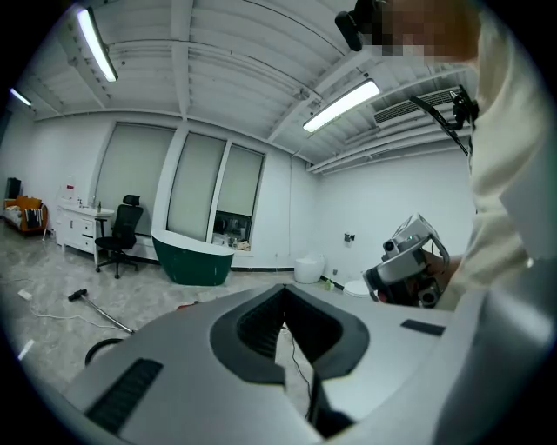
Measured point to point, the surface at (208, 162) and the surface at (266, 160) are 1.17m apart.
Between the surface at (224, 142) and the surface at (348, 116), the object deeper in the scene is the surface at (224, 142).
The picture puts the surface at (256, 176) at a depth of 2.70m.
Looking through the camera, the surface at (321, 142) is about 2.41m away.
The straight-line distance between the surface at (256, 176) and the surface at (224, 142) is 0.97m.
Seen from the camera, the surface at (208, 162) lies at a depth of 2.22m.
